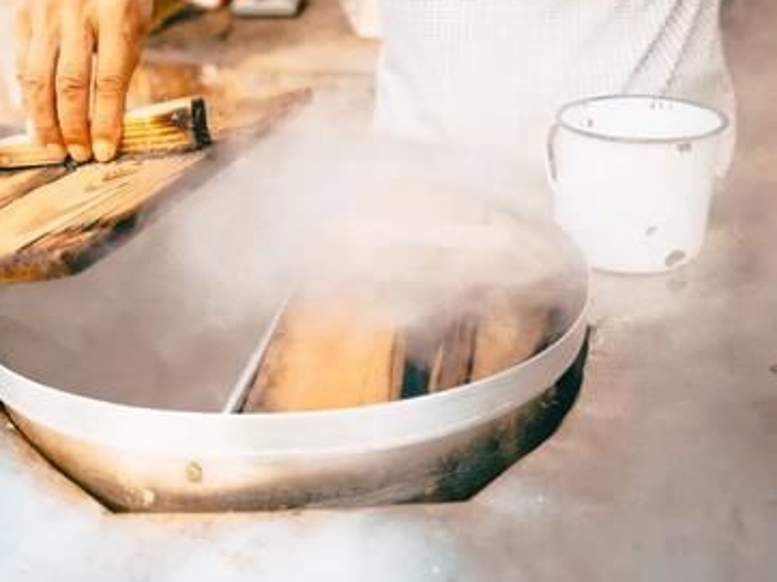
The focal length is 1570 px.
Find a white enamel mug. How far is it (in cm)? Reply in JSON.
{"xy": [634, 179], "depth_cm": 111.7}
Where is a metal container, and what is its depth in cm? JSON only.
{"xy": [224, 458], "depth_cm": 94.7}
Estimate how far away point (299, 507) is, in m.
0.967
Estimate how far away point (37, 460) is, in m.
1.020
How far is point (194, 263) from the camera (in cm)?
119.0
